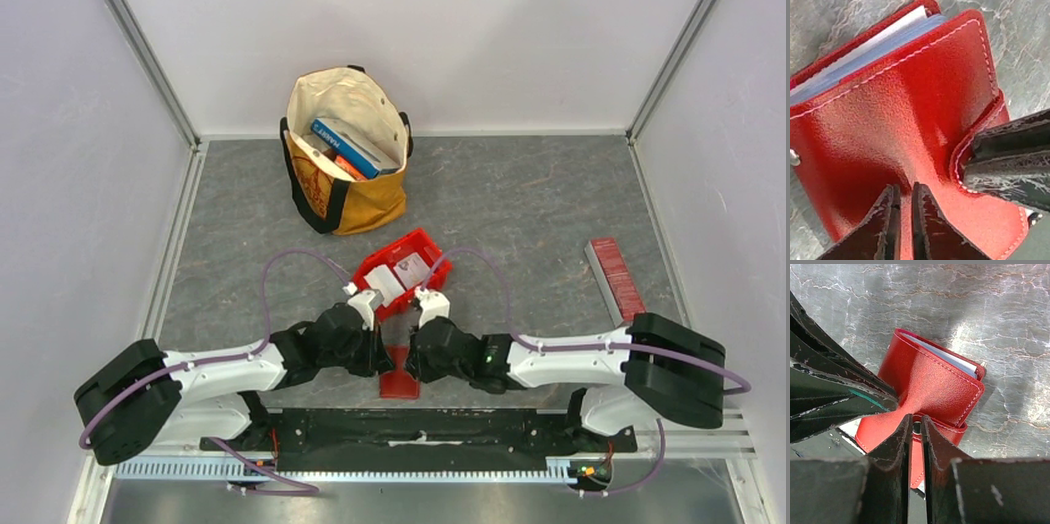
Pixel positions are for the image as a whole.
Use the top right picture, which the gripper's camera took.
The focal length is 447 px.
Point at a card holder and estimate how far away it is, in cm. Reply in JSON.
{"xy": [892, 123], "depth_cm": 14.0}
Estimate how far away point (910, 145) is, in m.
0.15
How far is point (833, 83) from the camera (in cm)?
13.0
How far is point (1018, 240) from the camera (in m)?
0.20
